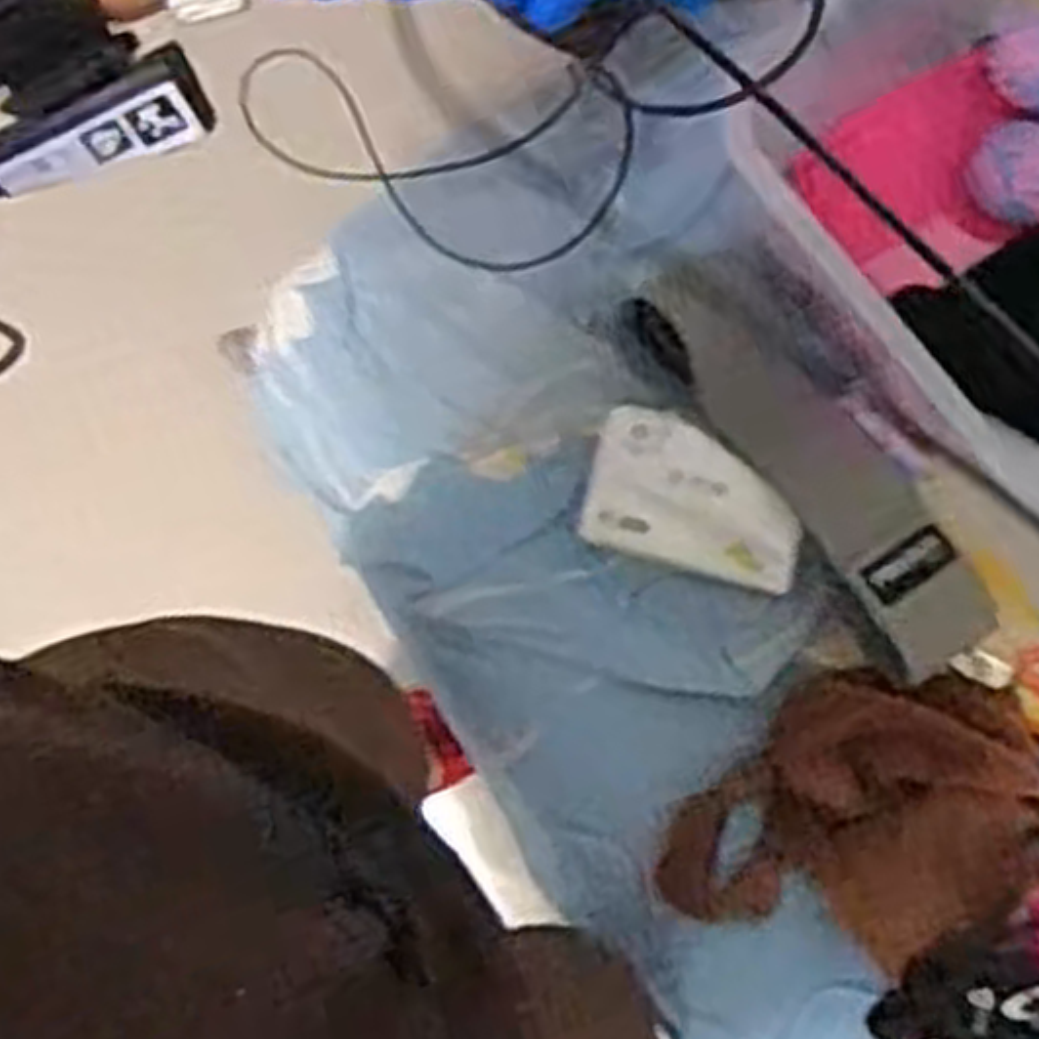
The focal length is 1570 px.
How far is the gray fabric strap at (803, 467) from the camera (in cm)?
106.6
